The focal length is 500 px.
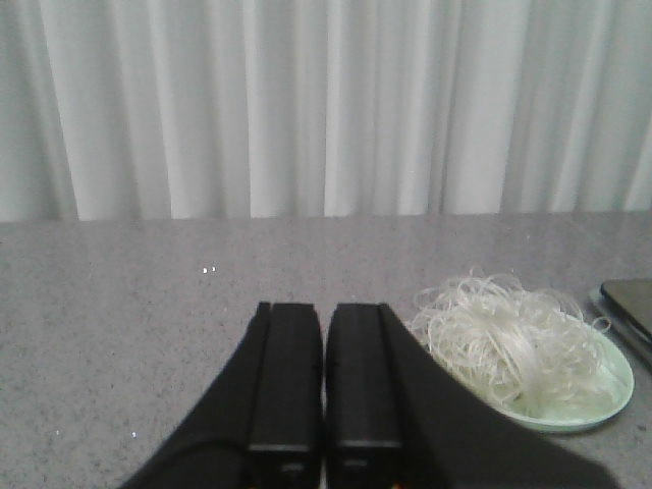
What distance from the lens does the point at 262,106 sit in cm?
77.6

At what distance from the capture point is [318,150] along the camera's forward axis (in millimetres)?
823

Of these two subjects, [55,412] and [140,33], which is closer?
[55,412]

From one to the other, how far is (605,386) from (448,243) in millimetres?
339

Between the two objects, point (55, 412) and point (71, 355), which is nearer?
point (55, 412)

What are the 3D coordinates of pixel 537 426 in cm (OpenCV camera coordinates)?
(17.3, 16.8, 41.5)

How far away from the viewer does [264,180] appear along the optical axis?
2.726ft

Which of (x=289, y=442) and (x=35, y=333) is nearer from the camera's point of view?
(x=289, y=442)

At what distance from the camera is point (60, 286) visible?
647 mm

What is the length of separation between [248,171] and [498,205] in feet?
1.42

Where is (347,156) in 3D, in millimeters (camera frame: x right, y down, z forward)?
(35, -108, 820)

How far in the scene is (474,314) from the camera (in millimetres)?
469

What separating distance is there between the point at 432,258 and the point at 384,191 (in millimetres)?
193

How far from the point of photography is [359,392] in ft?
0.28

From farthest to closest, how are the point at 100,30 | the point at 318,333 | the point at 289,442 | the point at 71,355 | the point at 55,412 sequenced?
1. the point at 100,30
2. the point at 71,355
3. the point at 55,412
4. the point at 318,333
5. the point at 289,442

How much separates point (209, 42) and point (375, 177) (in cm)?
34.0

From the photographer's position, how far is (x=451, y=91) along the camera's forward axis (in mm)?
800

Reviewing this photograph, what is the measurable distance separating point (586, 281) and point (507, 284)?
0.10 metres

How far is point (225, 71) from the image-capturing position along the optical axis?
2.507 feet

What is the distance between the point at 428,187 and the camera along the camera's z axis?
0.86 metres

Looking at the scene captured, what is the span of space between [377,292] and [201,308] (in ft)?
0.71

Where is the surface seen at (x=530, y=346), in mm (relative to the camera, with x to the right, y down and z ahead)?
(172, 106, 425)

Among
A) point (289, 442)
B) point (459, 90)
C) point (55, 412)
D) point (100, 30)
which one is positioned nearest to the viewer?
point (289, 442)
